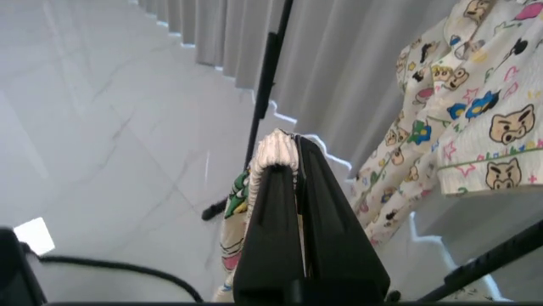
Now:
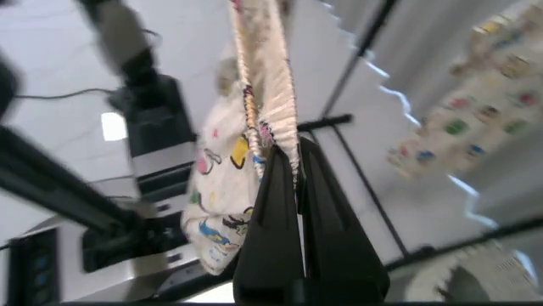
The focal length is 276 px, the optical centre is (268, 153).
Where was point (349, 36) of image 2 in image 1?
[249, 93]
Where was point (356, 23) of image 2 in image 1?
[252, 80]
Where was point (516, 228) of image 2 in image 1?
[476, 269]
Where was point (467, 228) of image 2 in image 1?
[420, 253]
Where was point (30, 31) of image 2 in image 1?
out of view
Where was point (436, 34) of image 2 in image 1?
[326, 77]
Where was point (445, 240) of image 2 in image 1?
[406, 277]
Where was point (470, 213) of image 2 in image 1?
[416, 237]
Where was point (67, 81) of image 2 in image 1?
out of view
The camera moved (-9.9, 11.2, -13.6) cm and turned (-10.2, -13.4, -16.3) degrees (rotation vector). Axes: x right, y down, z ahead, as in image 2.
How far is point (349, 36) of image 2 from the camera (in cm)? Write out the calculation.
In image 1: (249, 93)
Lens distortion: small
Without the rotation = (249, 93) rotated by (10.2, 13.4, 16.3) degrees = (341, 44)
Parallax in x = 341 − 349 = -8 px, too small to triangulate
Estimated depth ≈ 182.8 cm
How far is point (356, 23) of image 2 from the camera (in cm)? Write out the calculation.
In image 1: (252, 80)
Lens distortion: small
Without the rotation = (252, 80) rotated by (10.2, 13.4, 16.3) degrees = (348, 30)
Parallax in x = 348 − 356 = -8 px, too small to triangulate
Estimated depth ≈ 176.4 cm
